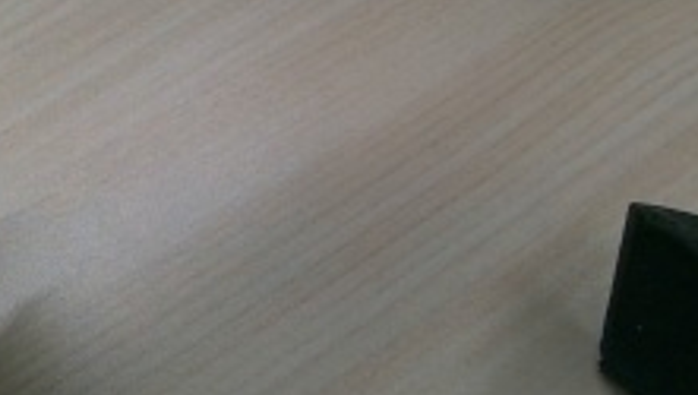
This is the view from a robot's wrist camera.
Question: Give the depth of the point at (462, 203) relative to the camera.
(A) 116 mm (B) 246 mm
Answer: (A) 116 mm

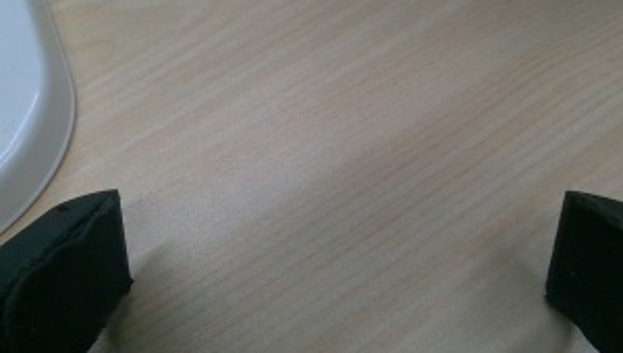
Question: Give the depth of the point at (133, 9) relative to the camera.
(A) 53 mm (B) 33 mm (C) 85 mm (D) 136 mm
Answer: (D) 136 mm

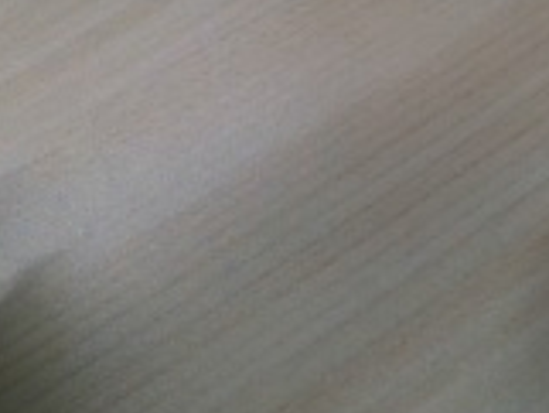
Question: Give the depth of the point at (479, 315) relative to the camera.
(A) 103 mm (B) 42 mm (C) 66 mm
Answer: (A) 103 mm

